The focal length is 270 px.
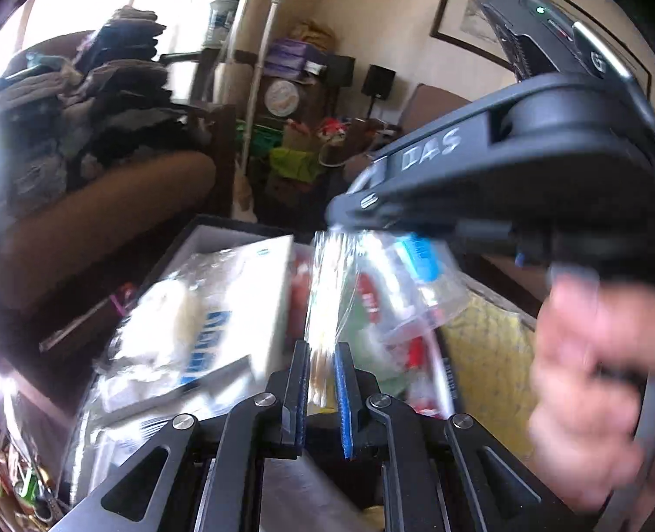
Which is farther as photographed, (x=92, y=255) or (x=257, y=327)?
(x=92, y=255)

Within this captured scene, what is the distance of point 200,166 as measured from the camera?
0.67 metres

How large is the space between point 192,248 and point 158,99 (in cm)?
67.4

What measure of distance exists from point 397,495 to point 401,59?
78.98 inches

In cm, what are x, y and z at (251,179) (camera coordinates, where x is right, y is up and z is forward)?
(-42.2, 48.7, 141.7)

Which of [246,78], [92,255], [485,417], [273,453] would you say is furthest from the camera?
[246,78]

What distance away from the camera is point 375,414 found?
0.237ft

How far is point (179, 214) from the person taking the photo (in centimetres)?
66.1

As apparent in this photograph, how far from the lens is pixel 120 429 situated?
0.319 feet

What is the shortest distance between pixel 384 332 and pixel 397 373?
0.04m

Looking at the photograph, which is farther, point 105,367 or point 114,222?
point 114,222

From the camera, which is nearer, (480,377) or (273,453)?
(273,453)

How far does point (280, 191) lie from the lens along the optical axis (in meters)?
1.37

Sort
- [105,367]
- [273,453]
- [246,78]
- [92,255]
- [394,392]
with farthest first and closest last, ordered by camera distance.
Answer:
[246,78] > [92,255] > [394,392] > [105,367] > [273,453]

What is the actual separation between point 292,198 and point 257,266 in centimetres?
116.8

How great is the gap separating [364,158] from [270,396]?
1.16m

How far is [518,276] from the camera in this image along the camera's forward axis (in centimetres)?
92.3

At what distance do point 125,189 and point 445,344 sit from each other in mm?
687

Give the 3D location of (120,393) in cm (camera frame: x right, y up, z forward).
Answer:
(-12.5, -7.5, 11.3)

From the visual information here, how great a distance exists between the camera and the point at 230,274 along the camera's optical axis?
0.25m

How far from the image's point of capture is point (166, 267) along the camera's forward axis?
227 mm

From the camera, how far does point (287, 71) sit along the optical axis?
136.3 centimetres

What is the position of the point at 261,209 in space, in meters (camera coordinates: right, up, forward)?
(-0.345, 0.303, 1.370)
